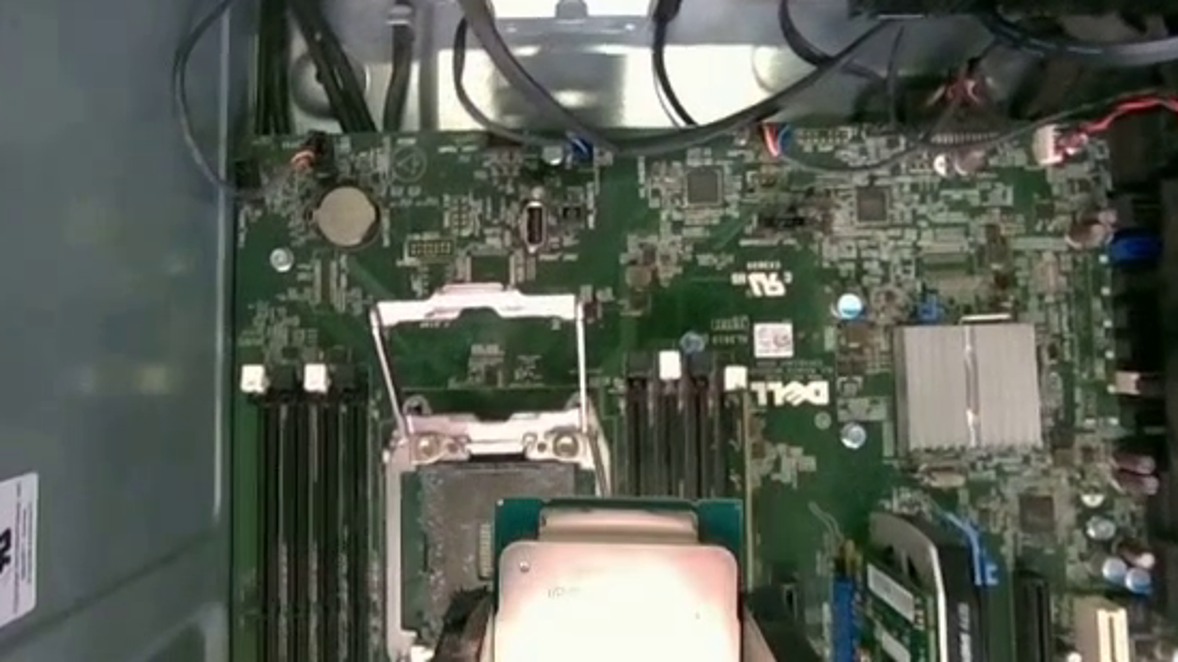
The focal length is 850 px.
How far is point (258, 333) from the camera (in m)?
0.292
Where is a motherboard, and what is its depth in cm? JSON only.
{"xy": [868, 356], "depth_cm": 28.9}
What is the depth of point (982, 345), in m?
0.281
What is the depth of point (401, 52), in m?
0.314
